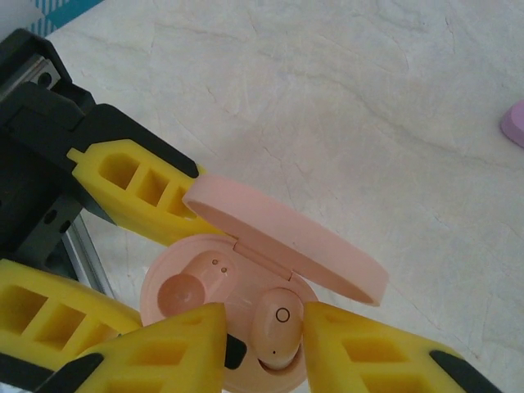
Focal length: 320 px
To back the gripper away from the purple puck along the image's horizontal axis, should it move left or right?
left
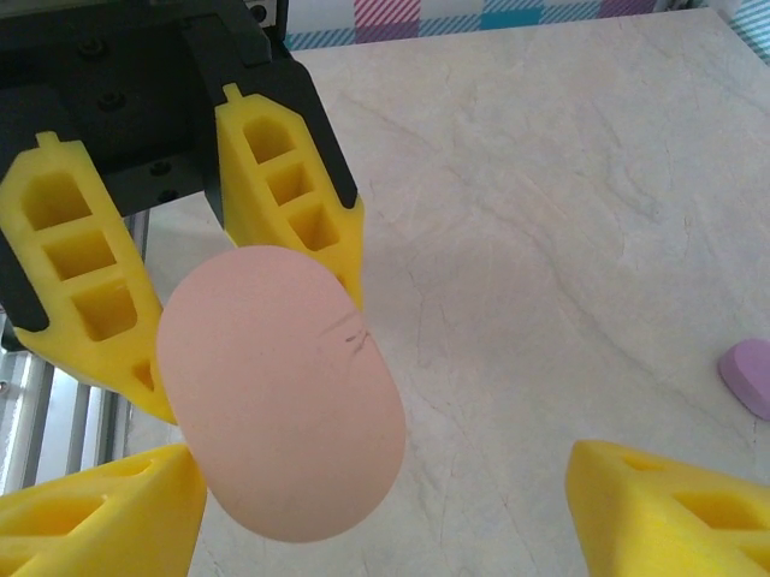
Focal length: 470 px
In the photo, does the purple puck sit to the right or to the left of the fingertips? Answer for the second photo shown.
right
